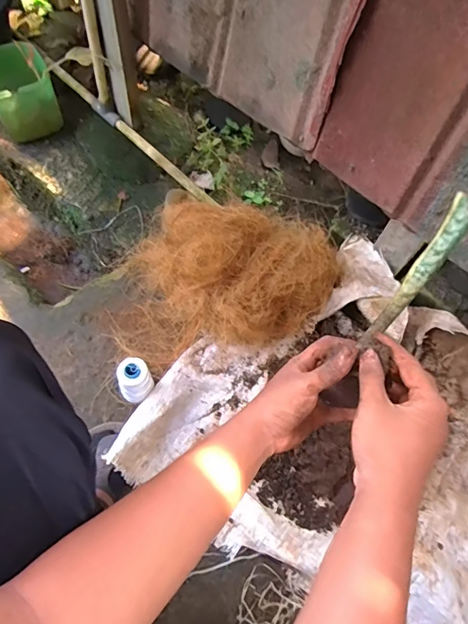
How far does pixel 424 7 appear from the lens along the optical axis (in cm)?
50.3

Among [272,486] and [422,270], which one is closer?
[422,270]

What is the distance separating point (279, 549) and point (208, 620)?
144 millimetres

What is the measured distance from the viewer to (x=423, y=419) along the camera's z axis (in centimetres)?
35.5

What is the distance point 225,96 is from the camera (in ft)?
2.542

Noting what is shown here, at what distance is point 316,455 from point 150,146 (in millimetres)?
731

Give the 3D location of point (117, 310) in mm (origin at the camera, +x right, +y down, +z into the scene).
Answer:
(-230, -4, 832)

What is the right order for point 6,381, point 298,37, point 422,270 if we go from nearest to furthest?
1. point 6,381
2. point 422,270
3. point 298,37

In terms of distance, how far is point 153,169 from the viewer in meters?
0.969

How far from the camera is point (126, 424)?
27.42 inches

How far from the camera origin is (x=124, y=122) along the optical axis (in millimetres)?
959

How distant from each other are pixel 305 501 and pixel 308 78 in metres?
0.678

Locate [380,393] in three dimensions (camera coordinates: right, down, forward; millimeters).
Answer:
(132, 73, 382)

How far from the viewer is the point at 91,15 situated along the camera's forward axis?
779mm

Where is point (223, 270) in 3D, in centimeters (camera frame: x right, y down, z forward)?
(-1.8, -7.3, 74.1)

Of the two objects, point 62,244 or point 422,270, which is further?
point 62,244

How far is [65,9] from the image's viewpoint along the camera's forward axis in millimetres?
1135

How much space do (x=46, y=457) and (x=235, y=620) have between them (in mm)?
482

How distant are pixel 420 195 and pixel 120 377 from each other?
54.5 centimetres

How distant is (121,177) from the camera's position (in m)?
0.954

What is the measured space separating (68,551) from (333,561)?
210mm

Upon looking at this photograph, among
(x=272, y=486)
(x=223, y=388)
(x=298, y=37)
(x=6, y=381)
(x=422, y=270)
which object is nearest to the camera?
(x=6, y=381)
